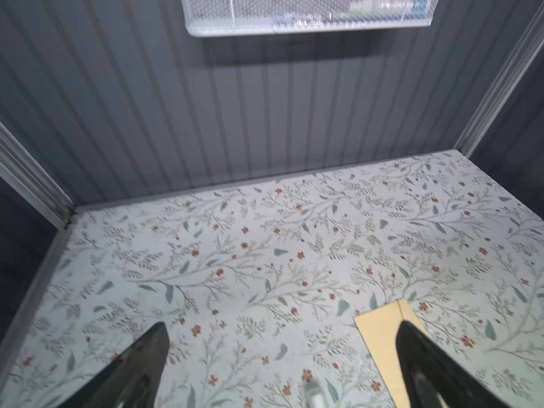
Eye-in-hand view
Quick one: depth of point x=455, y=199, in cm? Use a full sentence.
Seen from the camera, point x=455, y=199 lies at a depth of 57.8 centimeters.
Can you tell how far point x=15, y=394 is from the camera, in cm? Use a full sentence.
The range from the camera to point x=15, y=394 is 35.9 centimeters.
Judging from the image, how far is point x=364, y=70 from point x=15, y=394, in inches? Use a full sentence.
Point x=364, y=70 and point x=15, y=394 are 32.9 inches apart.
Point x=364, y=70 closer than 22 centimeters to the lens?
No
